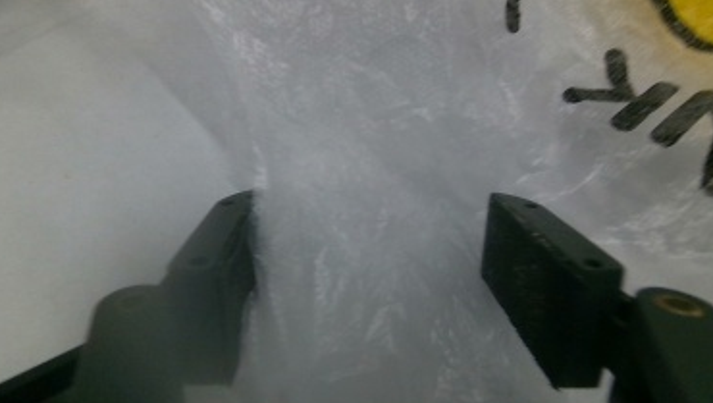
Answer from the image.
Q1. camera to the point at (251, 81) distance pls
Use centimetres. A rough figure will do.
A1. 11cm.

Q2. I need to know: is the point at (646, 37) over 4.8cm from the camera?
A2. Yes.

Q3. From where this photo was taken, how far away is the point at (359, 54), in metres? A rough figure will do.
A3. 0.11m.

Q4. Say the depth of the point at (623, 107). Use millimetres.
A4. 108mm.

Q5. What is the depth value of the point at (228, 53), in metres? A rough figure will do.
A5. 0.11m.

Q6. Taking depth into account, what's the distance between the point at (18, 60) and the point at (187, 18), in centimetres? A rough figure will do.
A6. 6cm.

